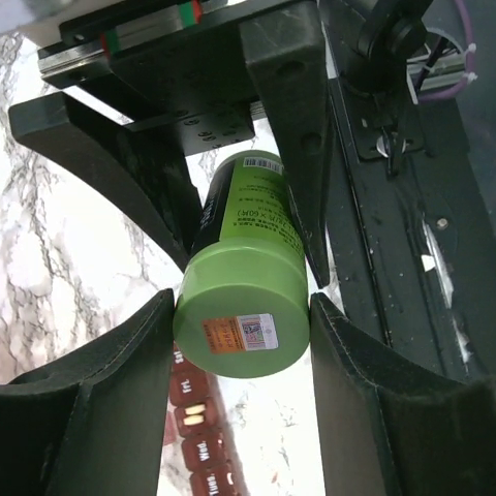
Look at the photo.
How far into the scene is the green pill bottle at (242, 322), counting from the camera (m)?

0.139 m

